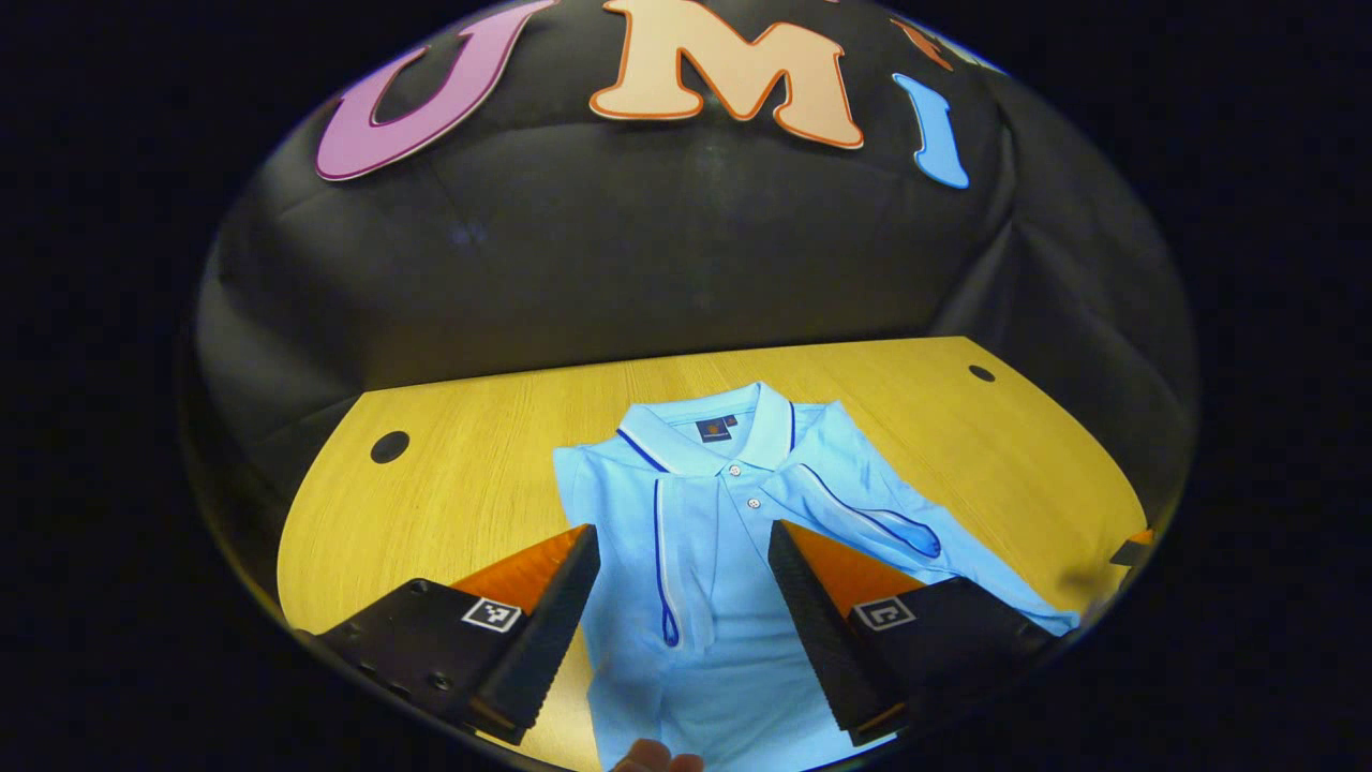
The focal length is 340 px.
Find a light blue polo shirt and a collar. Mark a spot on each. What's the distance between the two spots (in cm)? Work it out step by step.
Light blue polo shirt: pixel (726, 462), depth ≈ 27.5 cm
Collar: pixel (673, 454), depth ≈ 28.3 cm
Offset in the image plane ≈ 4.4 cm
Depth offset = 28.3 - 27.5 = 0.8 cm
Distance = √(offset in the image plane² + depth offset²) = √(4.4² + 0.8²) = 4.5 cm
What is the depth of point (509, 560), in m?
0.10
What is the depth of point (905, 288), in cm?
44.6
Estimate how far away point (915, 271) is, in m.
0.43
